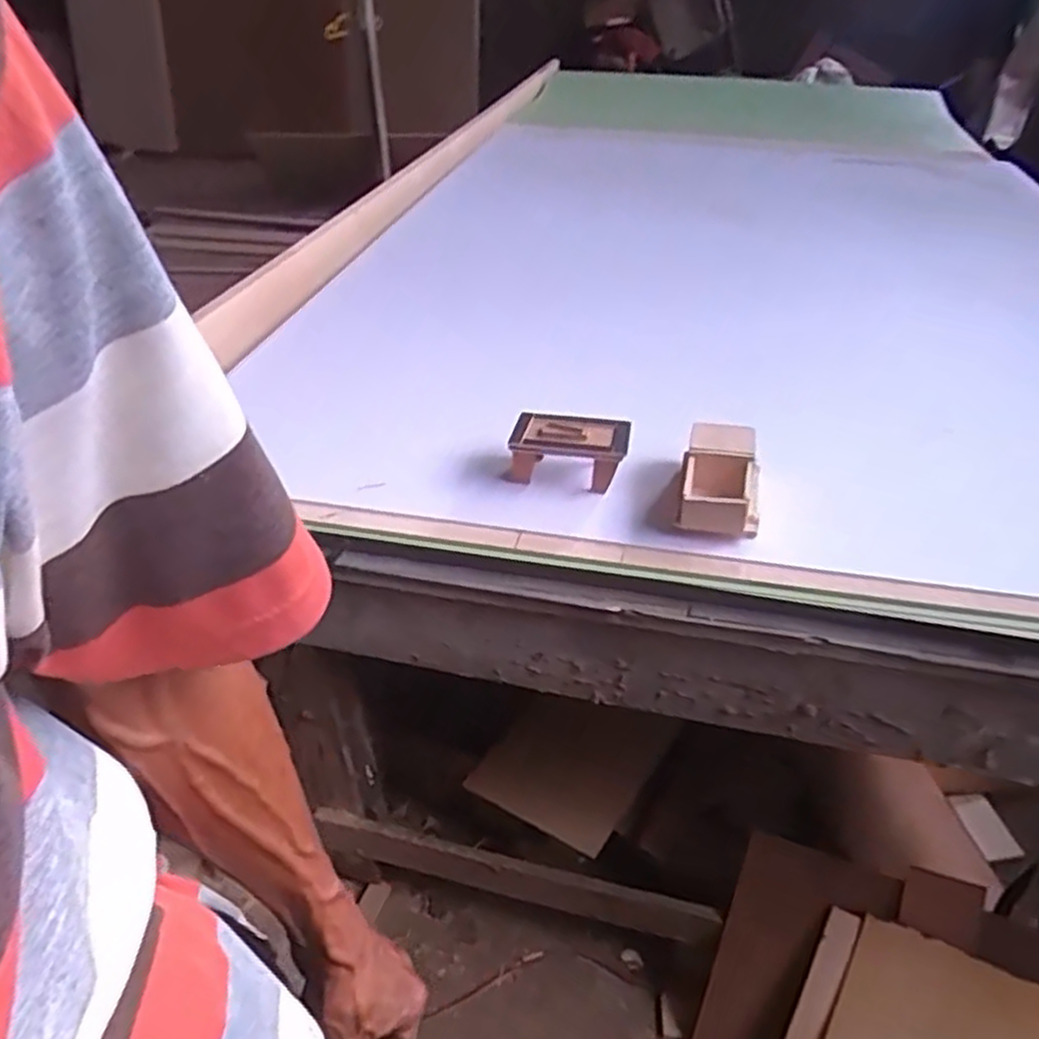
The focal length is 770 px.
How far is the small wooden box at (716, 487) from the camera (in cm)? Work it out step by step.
Endpoints: (716, 424), (717, 536)
Actual size ≈ 10.5 cm
Size in the image = √((717 - 716)² + (536 - 424)²) = 112 px
Depth = focal length · actual size / size in the image = 770 · 10.5 / 112 = 72.2 cm
